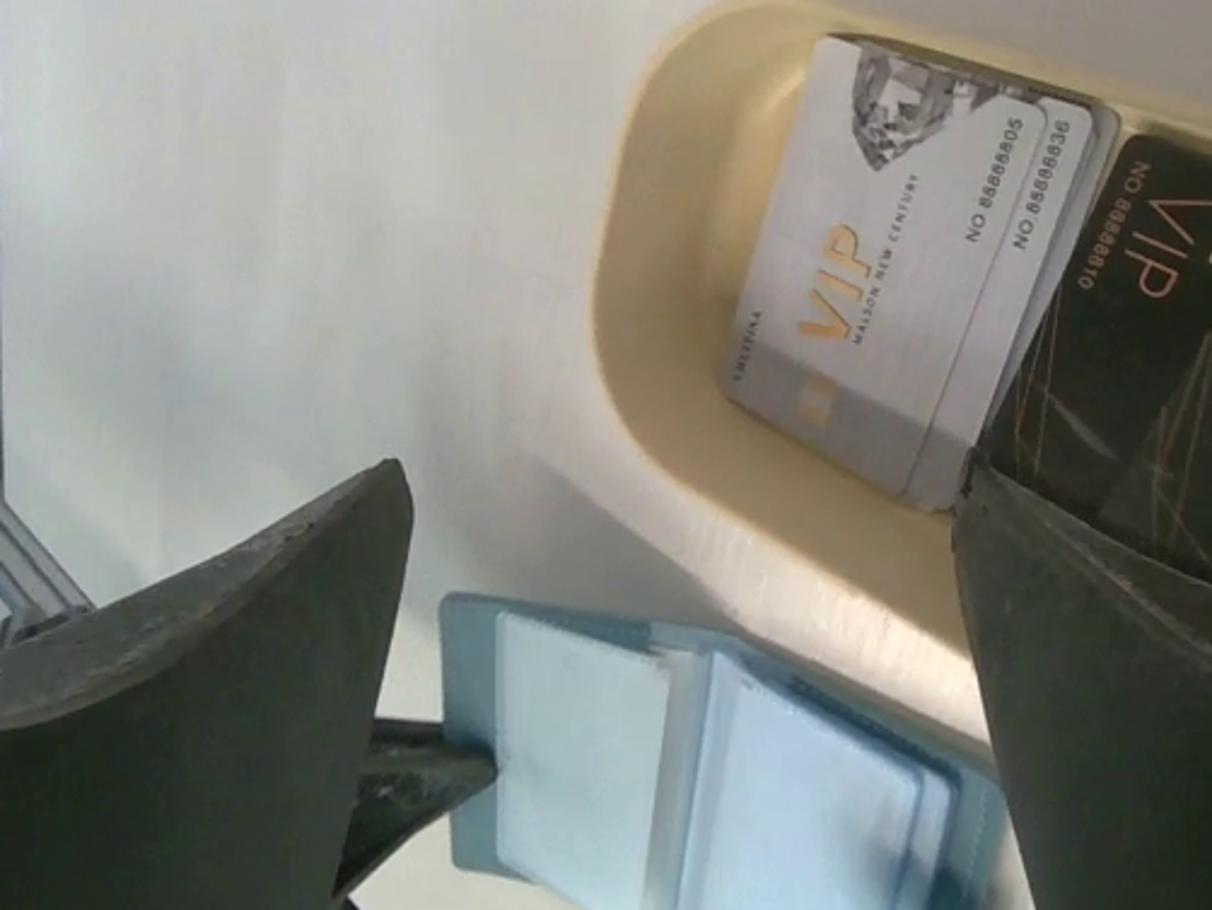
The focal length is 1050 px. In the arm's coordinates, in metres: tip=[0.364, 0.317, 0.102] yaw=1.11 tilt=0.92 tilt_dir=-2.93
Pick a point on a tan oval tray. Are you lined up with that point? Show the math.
Tan oval tray: pixel (650, 341)
Spot straight below the gripper: (944, 380)
Error right in the image ≈ -0.063 m
Error up in the image ≈ 0.002 m
Image right, in the arm's axes = (cos(yaw), sin(yaw)) = (cos(1.11), sin(1.11)) = (0.445, 0.896)
Image up, in the arm's axes = (-sin(yaw), cos(yaw)) = (-0.896, 0.445)
Move = error right * image right + error up * image up = -0.063 * (0.445, 0.896) + 0.002 * (-0.896, 0.445) = (-0.030, -0.056) m
Target = tip + move = (0.364, 0.317) + (-0.030, -0.056) = (0.334, 0.261) m
Length of the move = sqrt((-0.030)^2 + (-0.056)^2) = 0.064 m
Lined up (within 0.02 m)? 0.064 >= 0.02, so no
